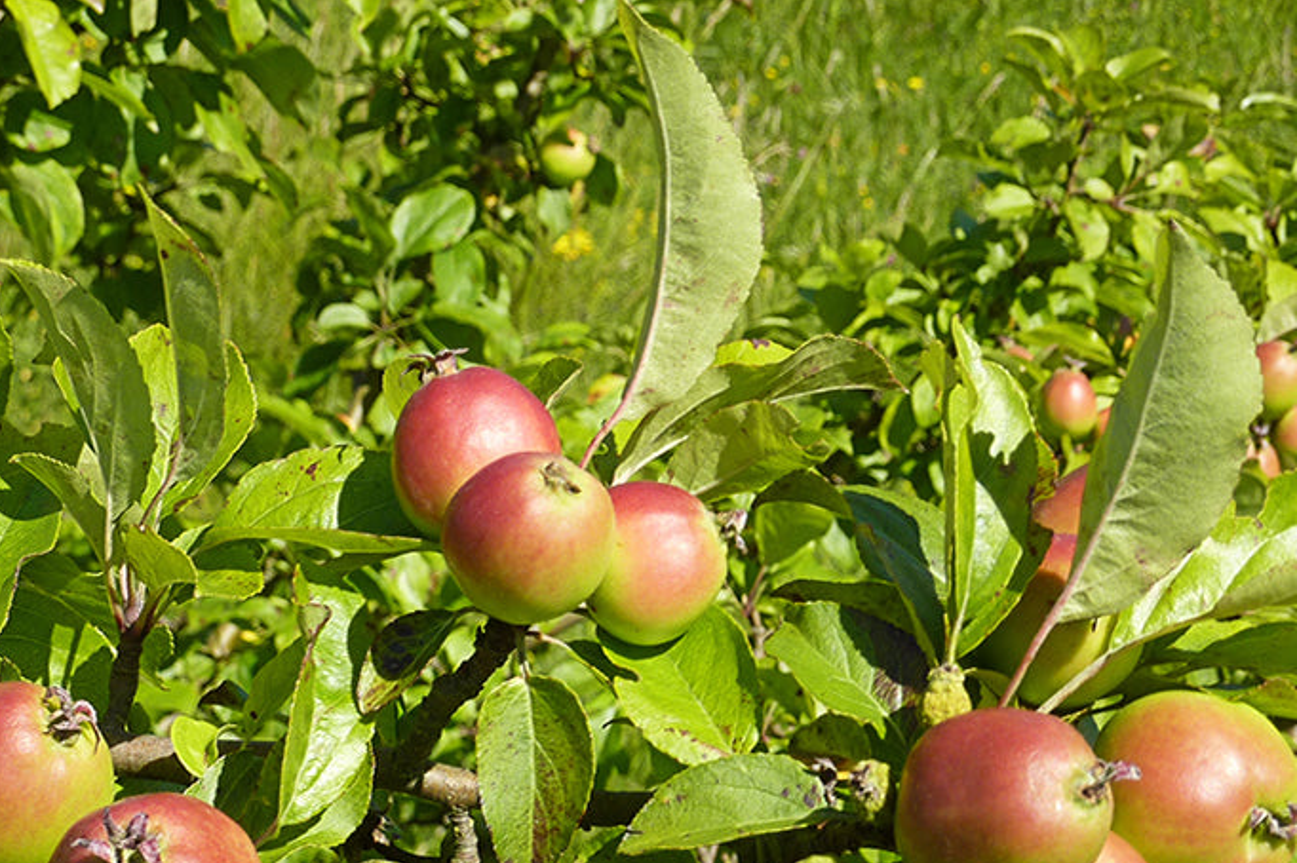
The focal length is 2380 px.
<question>0.78 in of clearance, enough for the red apple seen at <529, 536>? Return JSON.</question>
<answer>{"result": false}</answer>
